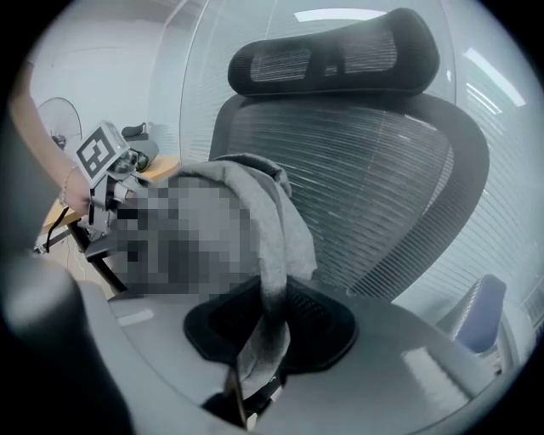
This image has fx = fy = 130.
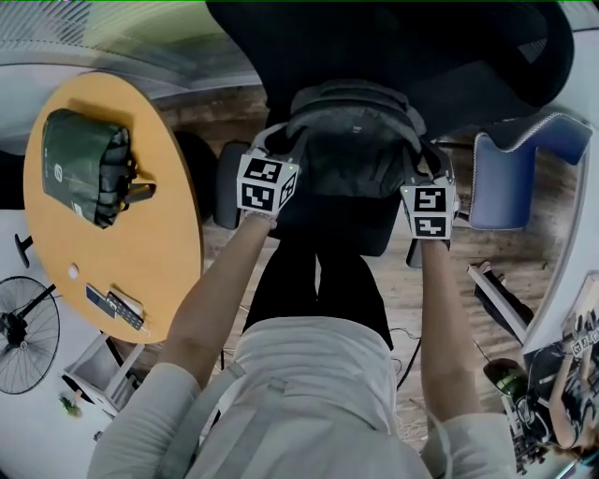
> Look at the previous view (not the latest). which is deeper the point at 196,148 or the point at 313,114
point at 196,148
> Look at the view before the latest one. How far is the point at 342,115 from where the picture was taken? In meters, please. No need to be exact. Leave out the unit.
0.15
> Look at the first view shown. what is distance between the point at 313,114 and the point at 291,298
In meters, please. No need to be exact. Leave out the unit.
0.25
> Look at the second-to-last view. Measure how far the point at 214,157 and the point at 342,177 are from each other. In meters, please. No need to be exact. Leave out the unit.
0.32
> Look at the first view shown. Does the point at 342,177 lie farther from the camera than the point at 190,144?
nope
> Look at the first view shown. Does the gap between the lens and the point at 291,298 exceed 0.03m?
yep
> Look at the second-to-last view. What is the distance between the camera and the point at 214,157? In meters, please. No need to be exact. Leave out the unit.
0.32
